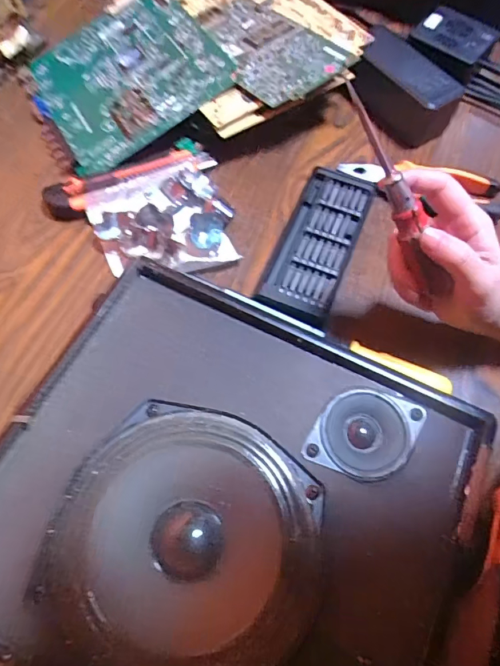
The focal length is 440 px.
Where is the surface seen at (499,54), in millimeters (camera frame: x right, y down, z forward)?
(288, -321, 499)

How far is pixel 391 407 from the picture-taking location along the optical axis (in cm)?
24.8

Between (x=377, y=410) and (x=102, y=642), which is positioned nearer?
(x=102, y=642)

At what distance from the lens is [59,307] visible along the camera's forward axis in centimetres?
36.9

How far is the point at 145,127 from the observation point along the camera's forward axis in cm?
41.6

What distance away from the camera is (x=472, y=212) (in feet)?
0.876

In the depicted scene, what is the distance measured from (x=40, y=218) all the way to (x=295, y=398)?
0.300 metres

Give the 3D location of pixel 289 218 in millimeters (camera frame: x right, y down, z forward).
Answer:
(37, -108, 411)

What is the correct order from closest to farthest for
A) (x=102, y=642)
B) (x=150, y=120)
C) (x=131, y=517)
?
1. (x=102, y=642)
2. (x=131, y=517)
3. (x=150, y=120)

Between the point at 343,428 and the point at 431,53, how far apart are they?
0.407 meters

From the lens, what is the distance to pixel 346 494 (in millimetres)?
229

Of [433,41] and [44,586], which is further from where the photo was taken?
[433,41]

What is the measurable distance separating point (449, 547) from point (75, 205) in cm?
38.1

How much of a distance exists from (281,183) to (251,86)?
91mm

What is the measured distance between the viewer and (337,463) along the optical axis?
235 mm

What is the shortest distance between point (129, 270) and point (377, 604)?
0.226 metres

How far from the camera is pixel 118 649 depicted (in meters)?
0.197

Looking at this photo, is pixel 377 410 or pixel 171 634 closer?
pixel 171 634

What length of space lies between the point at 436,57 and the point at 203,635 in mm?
523

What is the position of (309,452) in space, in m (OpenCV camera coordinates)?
(0.033, 0.065, 0.235)

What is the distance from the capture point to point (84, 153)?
0.429 m

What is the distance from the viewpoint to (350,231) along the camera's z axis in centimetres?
39.6

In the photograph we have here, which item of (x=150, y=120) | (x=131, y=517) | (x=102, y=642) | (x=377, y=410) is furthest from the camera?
(x=150, y=120)
